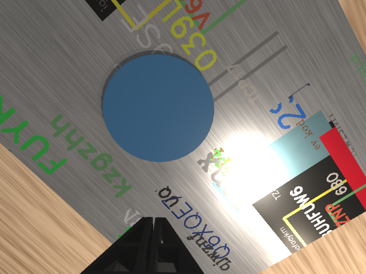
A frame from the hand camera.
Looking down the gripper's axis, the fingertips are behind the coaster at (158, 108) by 16 cm.
